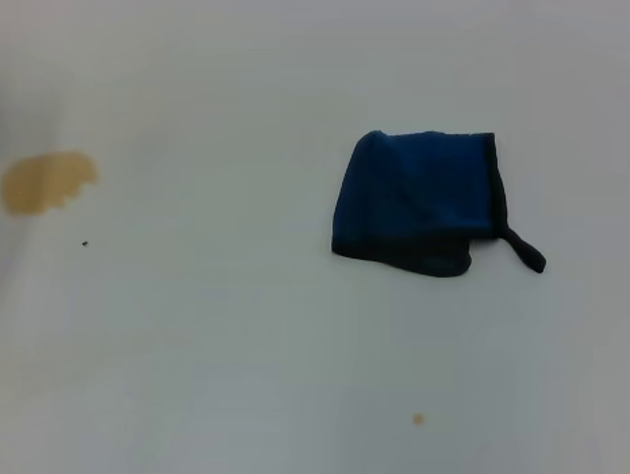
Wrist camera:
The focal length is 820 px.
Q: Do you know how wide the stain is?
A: Probably around 7.2 centimeters.
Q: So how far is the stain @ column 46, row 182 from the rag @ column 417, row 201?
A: That's roughly 27.7 centimeters.
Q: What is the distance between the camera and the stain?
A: 62.3 centimeters, roughly.
